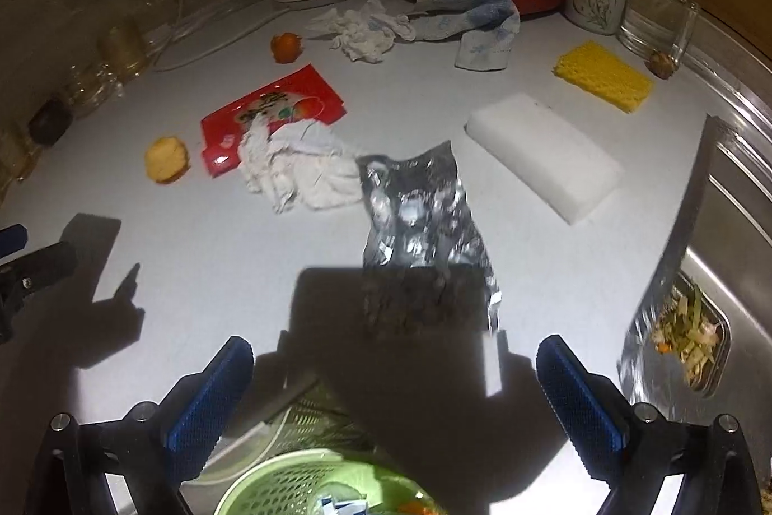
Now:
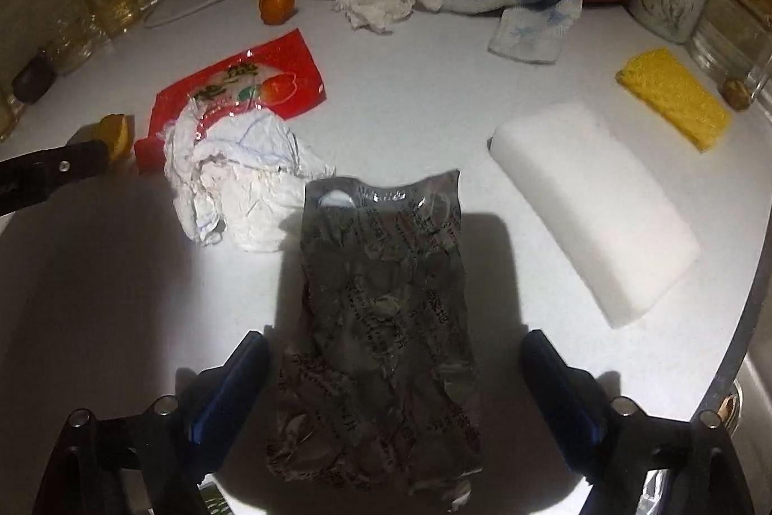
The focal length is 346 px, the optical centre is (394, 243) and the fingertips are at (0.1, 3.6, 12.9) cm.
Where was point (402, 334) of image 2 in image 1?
[434, 238]
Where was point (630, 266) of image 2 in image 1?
[570, 183]
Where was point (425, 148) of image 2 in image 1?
[423, 135]
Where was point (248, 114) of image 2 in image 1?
[302, 122]
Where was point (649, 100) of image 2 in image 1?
[579, 82]
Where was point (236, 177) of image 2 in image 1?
[302, 161]
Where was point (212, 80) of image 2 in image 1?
[251, 106]
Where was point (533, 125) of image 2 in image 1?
[494, 110]
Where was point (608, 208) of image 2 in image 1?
[550, 152]
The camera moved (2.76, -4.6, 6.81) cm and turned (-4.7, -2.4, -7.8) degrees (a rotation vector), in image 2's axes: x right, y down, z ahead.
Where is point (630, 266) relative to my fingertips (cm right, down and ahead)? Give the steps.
Same point in image 1: (570, 183)
Lens distortion: too large to triangulate
Depth by eye ≈ 11.0 cm
Right of the camera ≈ 9.0 cm
Down from the camera ≈ 0.9 cm
Offset = (right, down, depth) - fingertips = (9.0, 0.9, 11.0) - (0.1, 3.6, 12.9) = (8.9, -2.7, -1.9) cm
Between the fingers? no
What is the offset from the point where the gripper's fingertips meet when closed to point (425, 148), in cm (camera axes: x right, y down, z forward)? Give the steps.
Same point in image 1: (423, 135)
Lens distortion: too large to triangulate
Depth by eye ≈ 16.0 cm
Right of the camera = (x - centre x) * depth / focal length = (425 - 394) * 16.0 / 346 = 1.4 cm
Down from the camera = (y - centre y) * depth / focal length = (148 - 243) * 16.0 / 346 = -4.4 cm
Offset = (right, down, depth) - fingertips = (1.4, -4.4, 16.0) - (0.1, 3.6, 12.9) = (1.3, -8.0, 3.1) cm
Between the fingers? no
